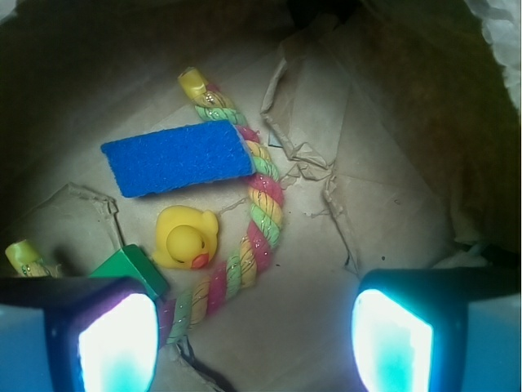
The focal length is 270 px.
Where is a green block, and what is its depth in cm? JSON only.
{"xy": [129, 261], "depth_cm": 12.7}
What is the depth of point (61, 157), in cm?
14.2
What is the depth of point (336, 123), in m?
0.149
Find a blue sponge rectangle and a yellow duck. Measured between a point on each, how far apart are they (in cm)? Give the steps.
Blue sponge rectangle: pixel (164, 161), depth ~ 12.4 cm
Yellow duck: pixel (185, 230), depth ~ 12.6 cm
Difference across the image ~ 3.3 cm
Depth difference = 12.6 - 12.4 = 0.2 cm
Total distance = sqrt(difference across the image**2 + depth difference**2) = sqrt(3.3**2 + 0.2**2) = 3.3 cm
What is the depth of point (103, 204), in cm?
14.6
